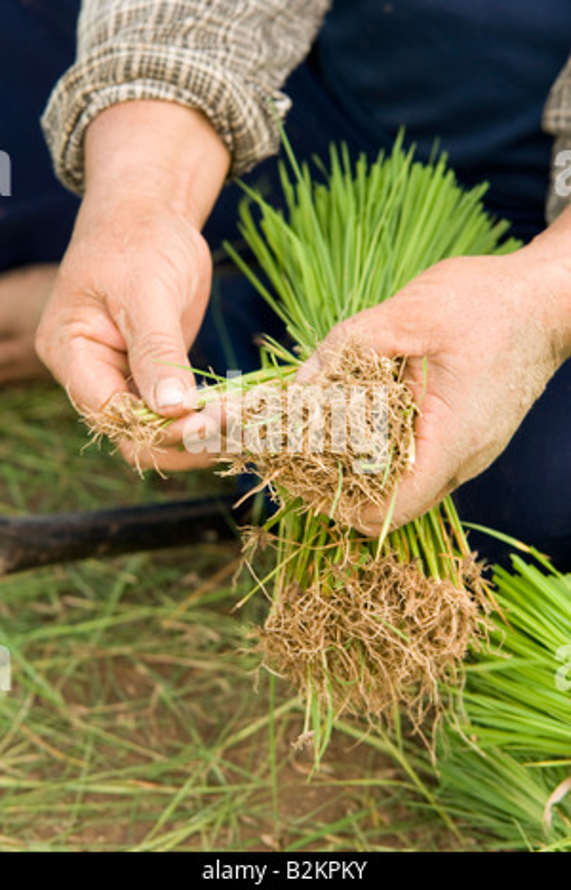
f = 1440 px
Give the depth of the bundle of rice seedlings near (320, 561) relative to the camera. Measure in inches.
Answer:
~24.1in
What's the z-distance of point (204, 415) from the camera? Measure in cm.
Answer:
~58.2cm
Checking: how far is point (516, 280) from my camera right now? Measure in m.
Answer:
~0.591m
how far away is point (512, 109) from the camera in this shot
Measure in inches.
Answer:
~29.0in
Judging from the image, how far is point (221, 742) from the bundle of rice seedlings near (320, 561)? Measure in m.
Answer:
~0.166m
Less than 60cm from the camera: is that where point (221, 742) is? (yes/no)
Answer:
no
